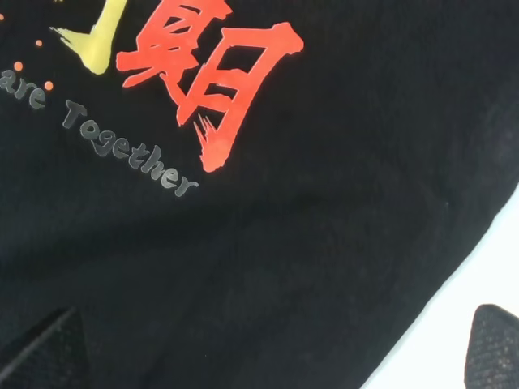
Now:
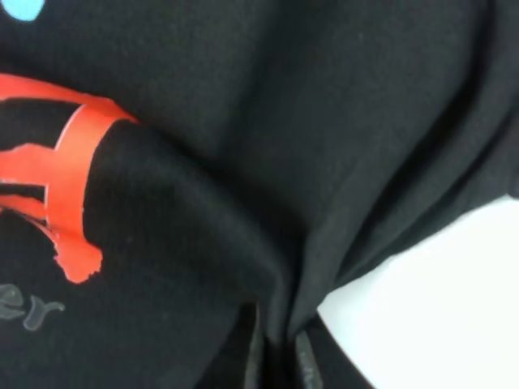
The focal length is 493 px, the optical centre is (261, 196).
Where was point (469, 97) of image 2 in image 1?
out of view
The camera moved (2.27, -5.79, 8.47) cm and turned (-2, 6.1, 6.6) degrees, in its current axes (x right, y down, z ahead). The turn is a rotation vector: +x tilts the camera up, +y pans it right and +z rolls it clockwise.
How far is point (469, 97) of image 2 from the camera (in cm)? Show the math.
Same point in image 1: out of view, so can't triangulate
Depth ~ 13.6 cm
